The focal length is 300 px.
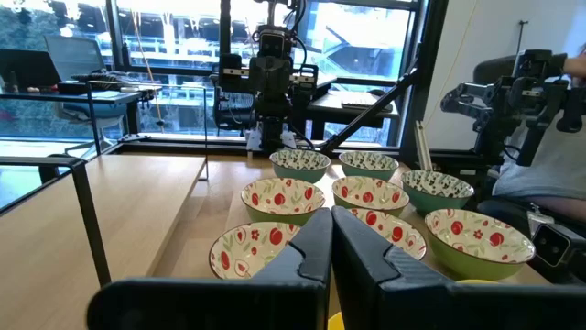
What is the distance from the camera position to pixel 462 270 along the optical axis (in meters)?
0.337

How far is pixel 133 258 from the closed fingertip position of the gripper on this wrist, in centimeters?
27.2

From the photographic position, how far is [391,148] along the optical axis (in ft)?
2.671

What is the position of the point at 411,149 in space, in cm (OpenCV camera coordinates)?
(29.7, -4.5, 75.6)

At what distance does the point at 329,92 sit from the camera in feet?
4.676

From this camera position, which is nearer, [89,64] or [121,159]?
[121,159]

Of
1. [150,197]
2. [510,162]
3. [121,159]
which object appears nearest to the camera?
[150,197]

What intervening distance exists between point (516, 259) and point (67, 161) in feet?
1.489

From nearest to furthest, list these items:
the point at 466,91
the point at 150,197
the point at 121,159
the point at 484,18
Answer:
the point at 150,197
the point at 121,159
the point at 466,91
the point at 484,18

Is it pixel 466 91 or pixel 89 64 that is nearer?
pixel 466 91

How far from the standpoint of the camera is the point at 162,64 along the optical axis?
116.99 inches

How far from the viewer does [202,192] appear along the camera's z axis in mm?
541

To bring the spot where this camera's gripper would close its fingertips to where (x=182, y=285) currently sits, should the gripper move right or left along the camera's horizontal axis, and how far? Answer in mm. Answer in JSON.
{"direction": "left", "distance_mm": 23}

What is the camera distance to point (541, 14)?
2.546 m

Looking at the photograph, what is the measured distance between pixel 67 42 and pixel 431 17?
3.117 m

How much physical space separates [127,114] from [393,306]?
2.343m

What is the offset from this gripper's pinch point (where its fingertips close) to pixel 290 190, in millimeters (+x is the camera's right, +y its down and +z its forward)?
(-18, 18, 370)

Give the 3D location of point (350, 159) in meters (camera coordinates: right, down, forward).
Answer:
(0.119, -0.016, 0.644)

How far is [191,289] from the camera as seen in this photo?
34 millimetres

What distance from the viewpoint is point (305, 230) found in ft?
0.266

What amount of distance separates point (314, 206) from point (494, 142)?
0.629m

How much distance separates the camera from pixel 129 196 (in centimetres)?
42.6

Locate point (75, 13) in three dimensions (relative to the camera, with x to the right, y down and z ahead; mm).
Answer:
(-2053, -1436, 2725)

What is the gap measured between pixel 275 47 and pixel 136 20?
9.739 feet

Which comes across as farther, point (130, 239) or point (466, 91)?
point (466, 91)

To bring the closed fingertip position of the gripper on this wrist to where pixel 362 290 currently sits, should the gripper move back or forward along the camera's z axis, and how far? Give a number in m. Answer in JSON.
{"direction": "back", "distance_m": 0.046}

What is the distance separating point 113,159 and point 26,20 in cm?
325.7
